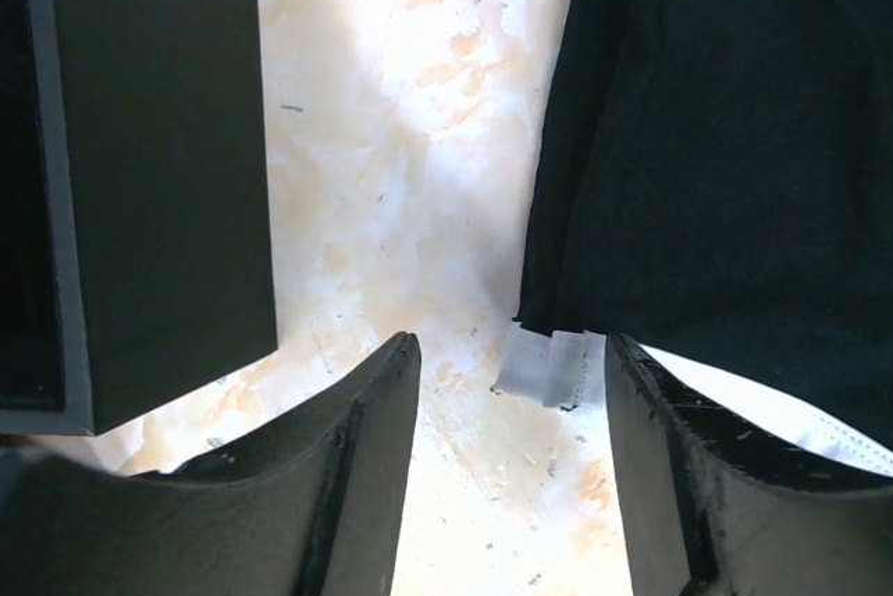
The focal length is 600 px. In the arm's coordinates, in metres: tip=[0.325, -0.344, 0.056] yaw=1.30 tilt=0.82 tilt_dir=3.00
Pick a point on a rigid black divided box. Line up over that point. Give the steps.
Rigid black divided box: at (93, 298)
Spot straight below the gripper: (526, 328)
Error right in the image ≈ -0.082 m
Error up in the image ≈ 0.015 m
Image right, in the arm's axes = (cos(yaw), sin(yaw)) = (cos(1.30), sin(1.30)) = (0.267, 0.964)
Image up, in the arm's axes = (-sin(yaw), cos(yaw)) = (-0.964, 0.267)
Move = error right * image right + error up * image up = -0.082 * (0.267, 0.964) + 0.015 * (-0.964, 0.267) = (-0.036, -0.075) m
Goal = tip + move = (0.325, -0.344) + (-0.036, -0.075) = (0.289, -0.419) m
Distance to move = sqrt((-0.036)^2 + (-0.075)^2) = 0.083 m
Already lined up (within 0.02 m)? 0.083 >= 0.02, so no
